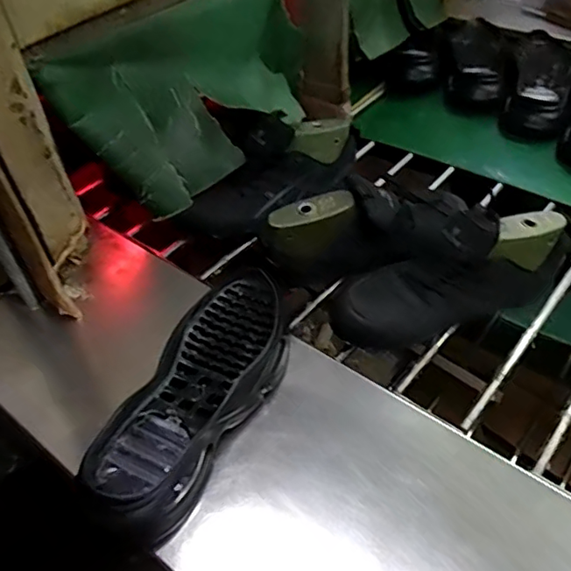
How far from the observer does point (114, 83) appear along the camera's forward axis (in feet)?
2.132

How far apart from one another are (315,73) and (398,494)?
2.053ft

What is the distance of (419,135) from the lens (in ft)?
2.896

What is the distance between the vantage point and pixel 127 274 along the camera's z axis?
67.9 cm

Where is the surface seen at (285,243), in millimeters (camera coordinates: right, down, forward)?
(0, -46, 614)

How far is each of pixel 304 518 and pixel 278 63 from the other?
64.9 centimetres

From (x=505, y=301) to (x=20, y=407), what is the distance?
533mm

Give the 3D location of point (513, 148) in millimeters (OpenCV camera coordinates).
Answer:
(341, -205, 842)

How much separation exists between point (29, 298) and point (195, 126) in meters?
0.282

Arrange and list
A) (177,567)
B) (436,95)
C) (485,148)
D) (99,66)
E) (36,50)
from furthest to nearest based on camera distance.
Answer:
1. (436,95)
2. (485,148)
3. (99,66)
4. (36,50)
5. (177,567)

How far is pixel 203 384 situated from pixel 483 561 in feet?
0.887

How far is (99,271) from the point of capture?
0.666 metres

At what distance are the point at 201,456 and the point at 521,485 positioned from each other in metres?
0.261

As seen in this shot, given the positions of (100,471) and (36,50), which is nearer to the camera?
(100,471)

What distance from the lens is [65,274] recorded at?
64.2 centimetres

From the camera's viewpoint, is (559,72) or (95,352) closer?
(95,352)

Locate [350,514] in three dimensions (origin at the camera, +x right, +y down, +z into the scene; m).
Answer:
(0.052, 0.184, 0.452)

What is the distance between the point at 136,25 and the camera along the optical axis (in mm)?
634

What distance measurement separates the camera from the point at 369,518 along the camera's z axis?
0.449m

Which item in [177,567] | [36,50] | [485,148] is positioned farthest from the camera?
[485,148]

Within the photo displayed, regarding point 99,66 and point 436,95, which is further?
point 436,95

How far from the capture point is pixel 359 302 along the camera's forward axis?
0.559m

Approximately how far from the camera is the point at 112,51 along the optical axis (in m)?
0.628
